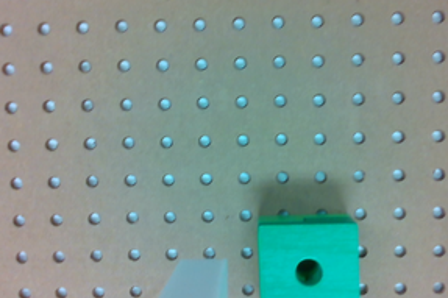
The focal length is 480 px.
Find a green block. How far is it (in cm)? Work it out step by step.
Position in the image: (308, 251)
Edges: (260, 269), (358, 266)
Span in pixels = sqrt((358 - 260)^2 + (269 - 266)^2) = 98 px
True span: about 5.9 cm
Distance from the camera = focal length * true span / span in pixels = 480 * 5.9 / 98 = 28.9 cm
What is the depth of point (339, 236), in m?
0.286
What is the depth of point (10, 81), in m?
0.316
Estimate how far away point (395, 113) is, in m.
0.310
